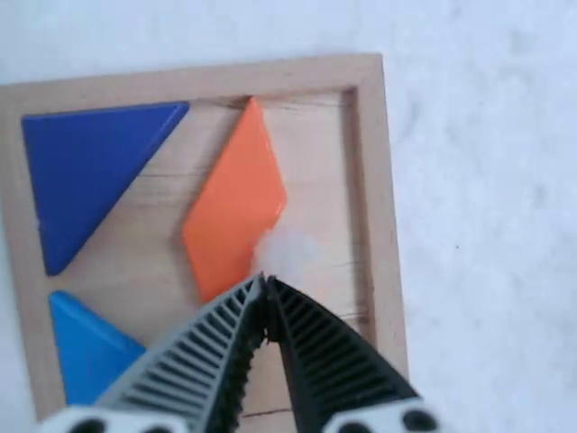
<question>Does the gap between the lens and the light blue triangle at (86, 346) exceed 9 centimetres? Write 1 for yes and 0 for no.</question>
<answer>1</answer>
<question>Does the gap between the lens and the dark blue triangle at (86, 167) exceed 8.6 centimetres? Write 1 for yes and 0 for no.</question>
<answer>1</answer>
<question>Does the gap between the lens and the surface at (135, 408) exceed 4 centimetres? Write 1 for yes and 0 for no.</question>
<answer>1</answer>
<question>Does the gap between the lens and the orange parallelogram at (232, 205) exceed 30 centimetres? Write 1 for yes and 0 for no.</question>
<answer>0</answer>
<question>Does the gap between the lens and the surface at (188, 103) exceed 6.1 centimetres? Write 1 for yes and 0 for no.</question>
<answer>1</answer>
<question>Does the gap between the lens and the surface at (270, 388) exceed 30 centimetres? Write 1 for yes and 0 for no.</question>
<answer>0</answer>
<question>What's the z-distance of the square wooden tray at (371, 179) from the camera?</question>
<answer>13.9 centimetres</answer>
